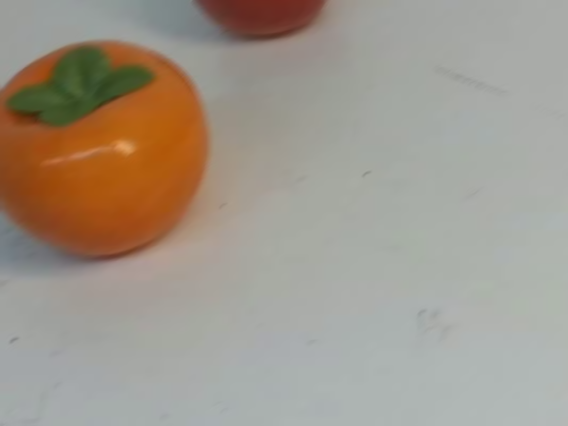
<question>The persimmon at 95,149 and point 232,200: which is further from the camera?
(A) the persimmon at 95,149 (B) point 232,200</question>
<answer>B</answer>
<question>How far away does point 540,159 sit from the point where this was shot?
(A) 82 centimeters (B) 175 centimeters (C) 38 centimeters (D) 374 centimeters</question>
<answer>C</answer>
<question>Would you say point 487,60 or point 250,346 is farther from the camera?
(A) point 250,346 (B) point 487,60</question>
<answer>B</answer>
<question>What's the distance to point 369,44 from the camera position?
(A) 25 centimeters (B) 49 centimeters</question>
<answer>B</answer>
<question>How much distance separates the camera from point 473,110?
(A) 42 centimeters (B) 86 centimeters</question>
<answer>A</answer>
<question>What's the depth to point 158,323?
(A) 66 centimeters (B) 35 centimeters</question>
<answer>B</answer>
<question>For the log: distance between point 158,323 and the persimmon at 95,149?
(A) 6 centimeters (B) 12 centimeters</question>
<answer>A</answer>
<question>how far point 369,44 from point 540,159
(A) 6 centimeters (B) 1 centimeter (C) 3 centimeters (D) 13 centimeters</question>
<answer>D</answer>
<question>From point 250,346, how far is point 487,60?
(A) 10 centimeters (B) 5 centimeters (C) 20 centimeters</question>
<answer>C</answer>
